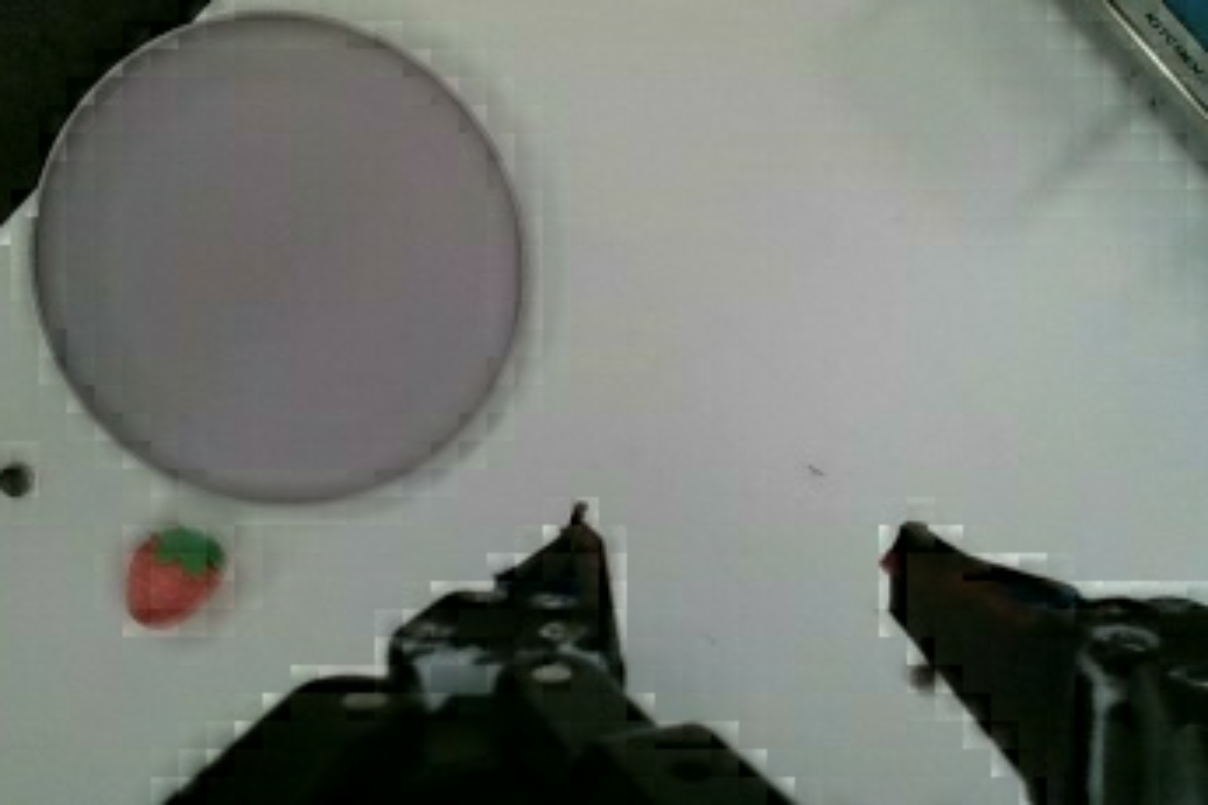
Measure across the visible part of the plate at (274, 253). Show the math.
Actual size ≈ 23.9 cm
Opposite edges: (35, 292), (521, 223)
Size in the image = √((521 - 35)² + (292 - 223)²) = 491 px
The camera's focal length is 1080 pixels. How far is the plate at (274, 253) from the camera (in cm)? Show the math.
Distance from the camera = focal length × actual size / size in the image = 1080 × 23.9 / 491 = 52.6 cm
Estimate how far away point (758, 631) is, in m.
0.555
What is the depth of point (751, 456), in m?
0.558
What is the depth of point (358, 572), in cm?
55.0
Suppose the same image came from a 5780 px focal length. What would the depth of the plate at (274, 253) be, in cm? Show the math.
Distance from the camera = focal length × actual size / size in the image = 5780 × 23.9 / 491 = 281.3 cm
